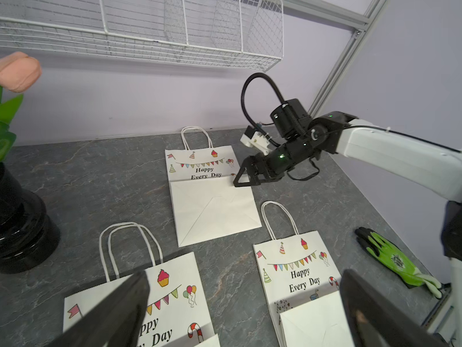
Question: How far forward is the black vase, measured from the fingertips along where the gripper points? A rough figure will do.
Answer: approx. 0.15 m

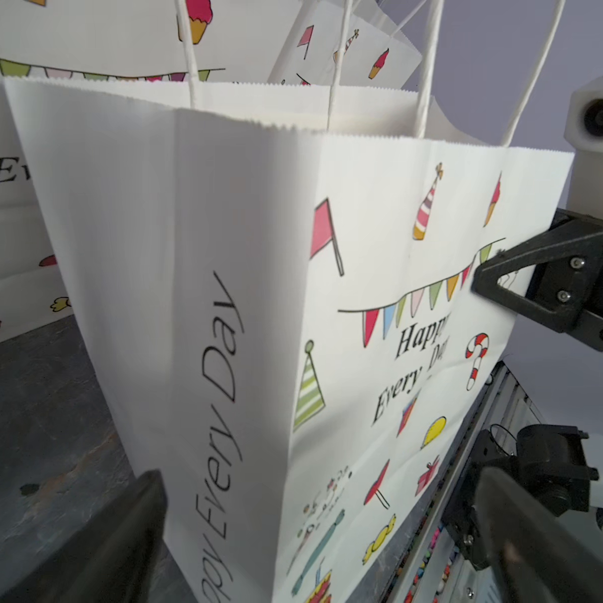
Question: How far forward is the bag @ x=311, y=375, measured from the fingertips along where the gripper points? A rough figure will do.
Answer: approx. 0.02 m

